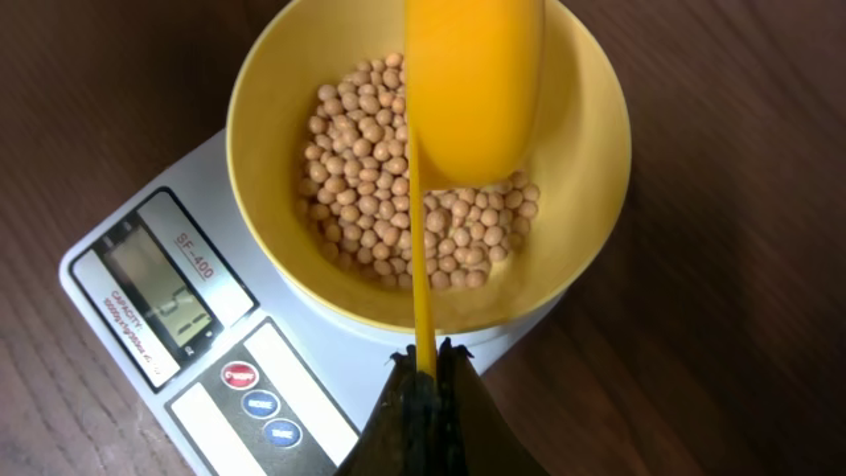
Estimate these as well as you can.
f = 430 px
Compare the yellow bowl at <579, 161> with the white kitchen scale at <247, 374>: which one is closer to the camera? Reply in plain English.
In this photo, of the yellow bowl at <579, 161> and the white kitchen scale at <247, 374>, the one closer to the camera is the yellow bowl.
